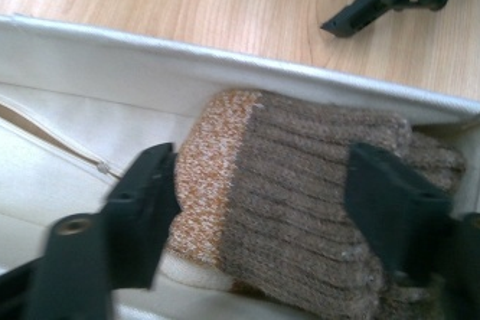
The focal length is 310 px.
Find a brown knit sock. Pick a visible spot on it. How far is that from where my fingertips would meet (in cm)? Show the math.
Where the fingertips would meet: pixel (256, 168), depth ≈ 11.4 cm
Brown knit sock: pixel (264, 228), depth ≈ 13.8 cm
Forward = object depth − fingertip depth = 13.8 − 11.4 = 2.4 cm
Right of the fingertips ≈ 0.6 cm
Down from the fingertips ≈ 2.8 cm
Total distance = √(forward² + right² + down²) = √(2.4² + 0.6² + 2.8²) = 3.7 cm
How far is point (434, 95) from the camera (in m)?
0.113
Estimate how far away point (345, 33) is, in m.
0.225
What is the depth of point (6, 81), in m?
0.233
